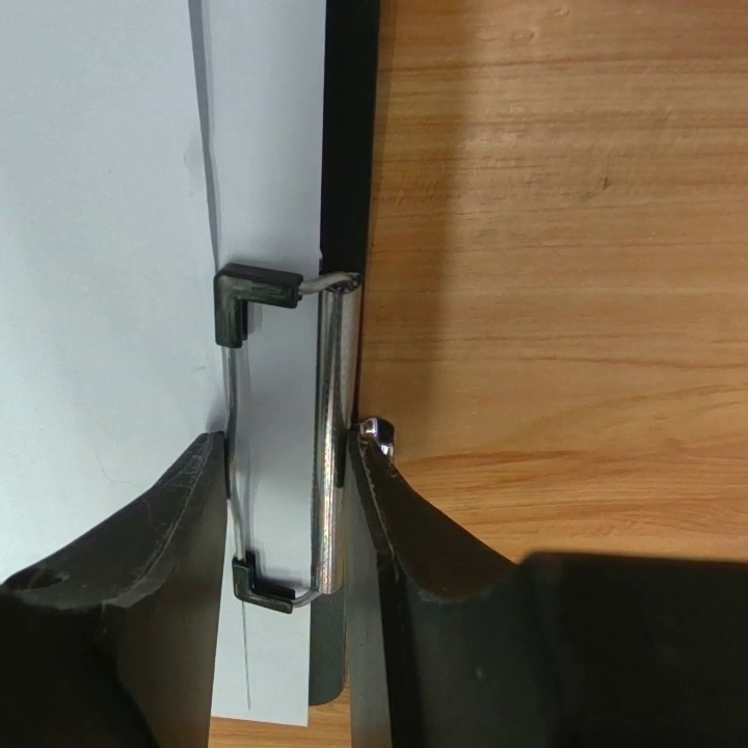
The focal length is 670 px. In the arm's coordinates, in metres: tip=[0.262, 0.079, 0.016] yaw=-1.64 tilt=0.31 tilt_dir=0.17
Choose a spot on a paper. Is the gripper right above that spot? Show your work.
Paper: pixel (263, 34)
Where the gripper would land: (278, 441)
Gap right in the picture ≈ -0.001 m
Gap up in the picture ≈ 0.084 m
Picture right, in the arm's axes = (cos(yaw), sin(yaw)) = (cos(-1.64), sin(-1.64)) = (-0.069, -0.998)
Picture up, in the arm's axes = (-sin(yaw), cos(yaw)) = (0.998, -0.069)
Move = gap right · picture right + gap up · picture up = -0.001 · (-0.069, -0.998) + 0.084 · (0.998, -0.069) = (0.084, -0.005) m
Goal = tip + move = (0.262, 0.079) + (0.084, -0.005) = (0.346, 0.074) m
Distance to move = √(0.084² + (-0.005)²) = 0.084 m
Lined up (within 0.02 m)? 0.084 ≥ 0.02, so no
